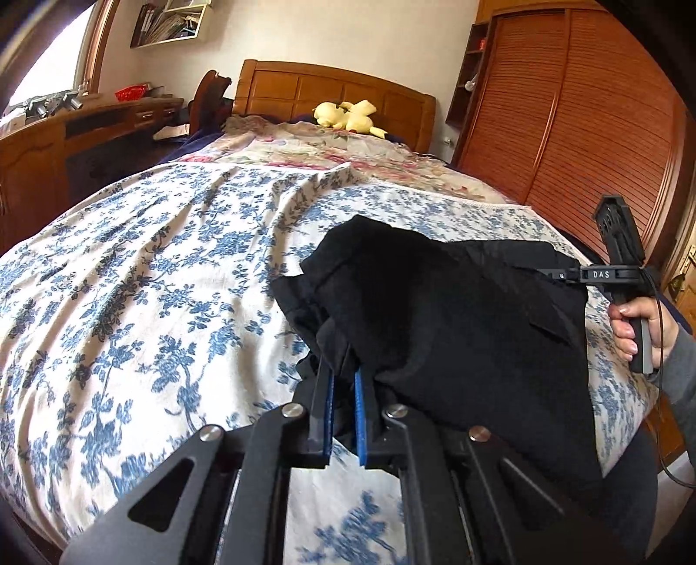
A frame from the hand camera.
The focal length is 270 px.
Question: From the camera's point of view, which is nearer: point (174,118) or point (488,439)? Answer in a sentence.
Answer: The nearer one is point (488,439).

Question: What distance separates point (423,212) from point (353,307)? Answer in a sentence.
Answer: My estimate is 0.573 m.

Question: Where in the image do you see a floral bedspread, and how far from the camera (in metres)?
Answer: (152,283), 0.227 m

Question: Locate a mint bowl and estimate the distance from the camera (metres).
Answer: I can't find the mint bowl in this picture.

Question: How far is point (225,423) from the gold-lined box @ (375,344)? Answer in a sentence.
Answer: I don't see the gold-lined box anywhere in the frame.

